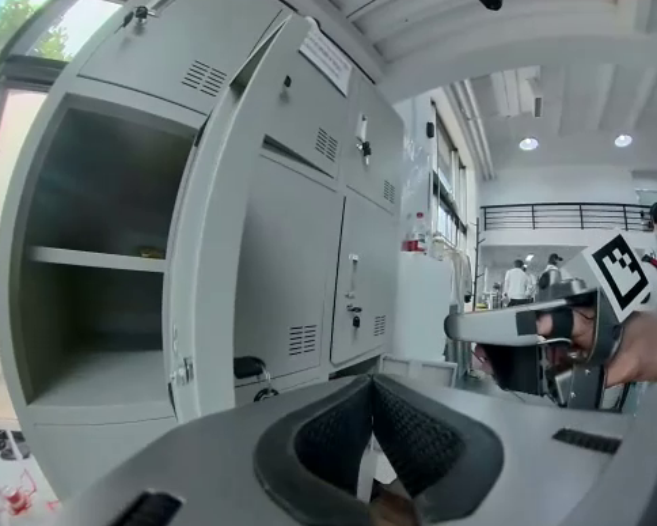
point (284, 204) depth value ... 15.7 inches
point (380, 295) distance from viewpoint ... 24.2 inches
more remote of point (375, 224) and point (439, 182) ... point (439, 182)
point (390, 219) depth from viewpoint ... 25.9 inches
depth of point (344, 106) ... 19.5 inches
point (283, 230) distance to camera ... 15.7 inches
